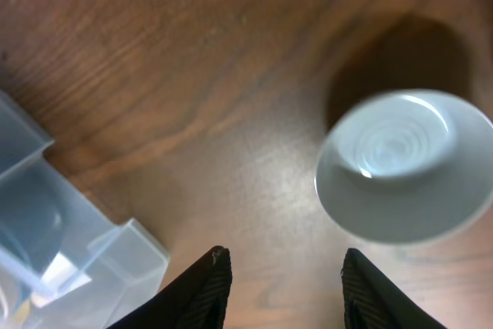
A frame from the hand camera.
[request] How far is it, along the gripper's heading, from the fingertips to the white bowl @ (x=404, y=204)?
[reply] 13.8 cm
[request] what sideways move puts the gripper in line with the white bowl @ (x=404, y=204)?
[reply] 10.0 cm to the right
